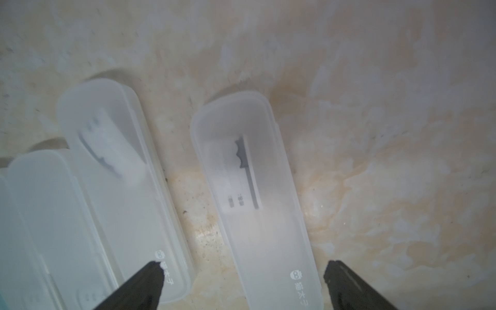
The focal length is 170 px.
How far in front of the tool tip does the frosted case located at x=236, y=139 sit along the tool axis, ignoring sideways offset?
[a] 9.2 centimetres [b] 5.4 centimetres [c] 15.5 centimetres
Answer: [a] 9.2 centimetres
Gripper aimed at the frosted case located at x=236, y=139, within 5 centimetres?
[a] No [b] Yes
Answer: [b] Yes
